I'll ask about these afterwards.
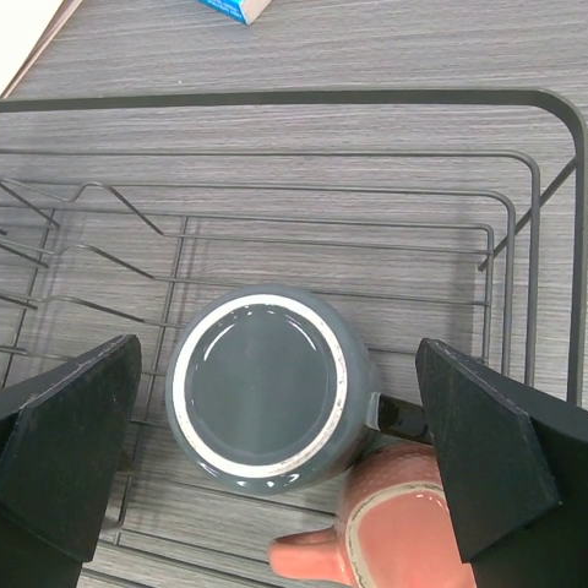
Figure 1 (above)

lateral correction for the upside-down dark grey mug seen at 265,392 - left by 0.5 cm
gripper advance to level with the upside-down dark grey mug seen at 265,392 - 0.8 cm
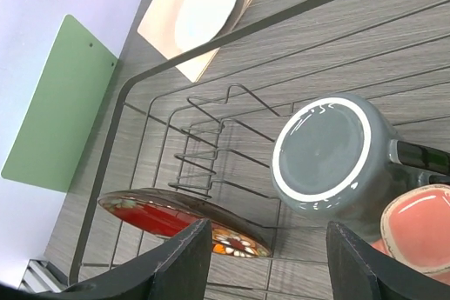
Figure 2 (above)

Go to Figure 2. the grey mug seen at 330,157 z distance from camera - 20.8 cm
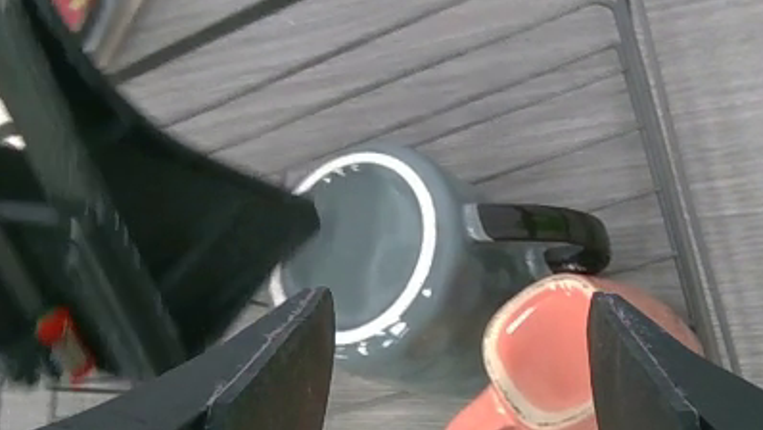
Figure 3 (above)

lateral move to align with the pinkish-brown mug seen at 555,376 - right by 2.8 cm
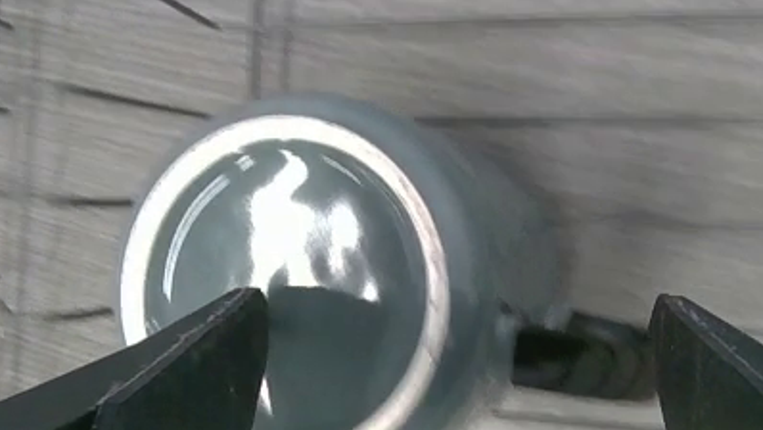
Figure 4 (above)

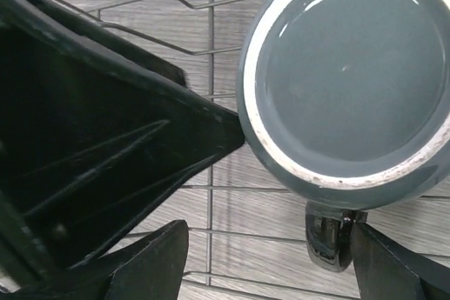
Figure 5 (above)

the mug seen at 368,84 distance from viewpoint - 10.3 cm
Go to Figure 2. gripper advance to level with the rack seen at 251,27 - 21.0 cm
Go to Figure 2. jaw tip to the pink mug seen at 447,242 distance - 8.2 cm
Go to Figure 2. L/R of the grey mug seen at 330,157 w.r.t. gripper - right
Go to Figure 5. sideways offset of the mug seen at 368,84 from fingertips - right by 3.1 cm
